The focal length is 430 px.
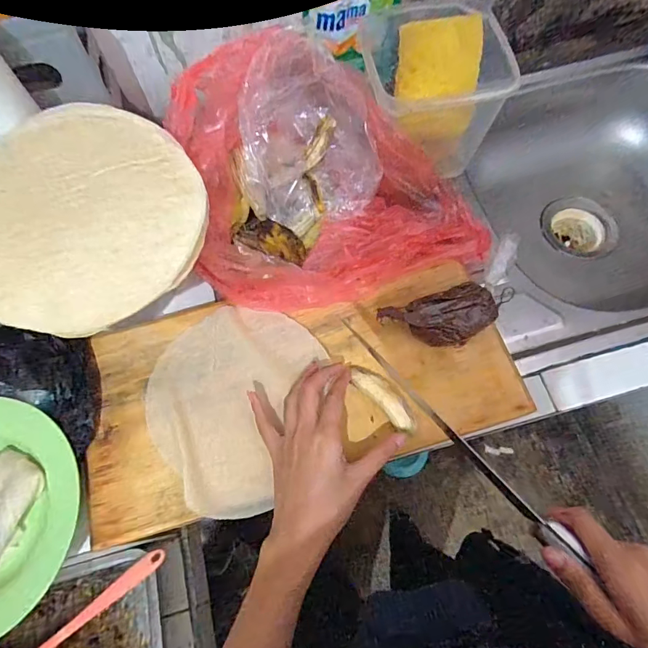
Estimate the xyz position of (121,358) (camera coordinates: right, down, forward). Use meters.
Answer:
(-0.198, 0.033, 0.417)

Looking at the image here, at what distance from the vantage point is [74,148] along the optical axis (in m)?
0.358

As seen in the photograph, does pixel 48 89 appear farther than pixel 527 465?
No

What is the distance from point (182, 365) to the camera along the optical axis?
0.402 meters

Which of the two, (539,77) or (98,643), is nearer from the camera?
(98,643)

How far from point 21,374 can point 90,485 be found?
0.389 ft

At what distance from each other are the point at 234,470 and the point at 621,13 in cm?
78.7

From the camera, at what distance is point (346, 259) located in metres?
0.415

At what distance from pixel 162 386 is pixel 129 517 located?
0.367 ft

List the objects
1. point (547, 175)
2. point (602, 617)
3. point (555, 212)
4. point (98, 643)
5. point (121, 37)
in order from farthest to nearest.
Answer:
point (547, 175) > point (555, 212) > point (98, 643) > point (121, 37) > point (602, 617)

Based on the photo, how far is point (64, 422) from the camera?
380 mm

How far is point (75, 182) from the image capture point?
343mm

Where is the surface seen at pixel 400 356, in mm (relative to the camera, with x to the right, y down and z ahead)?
(74, 32, 411)

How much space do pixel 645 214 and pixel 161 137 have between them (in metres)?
0.700

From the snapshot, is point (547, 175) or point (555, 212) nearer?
point (555, 212)

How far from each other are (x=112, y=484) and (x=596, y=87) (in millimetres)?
859

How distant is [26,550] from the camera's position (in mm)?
366

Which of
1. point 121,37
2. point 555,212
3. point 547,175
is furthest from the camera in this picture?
point 547,175

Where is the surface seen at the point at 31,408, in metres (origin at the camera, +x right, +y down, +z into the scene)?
(-0.267, 0.077, 0.389)

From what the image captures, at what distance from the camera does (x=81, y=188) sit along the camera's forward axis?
34.1 centimetres

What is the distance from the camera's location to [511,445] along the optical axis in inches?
49.89

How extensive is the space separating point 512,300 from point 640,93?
18.54 inches

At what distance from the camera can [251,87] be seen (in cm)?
34.5
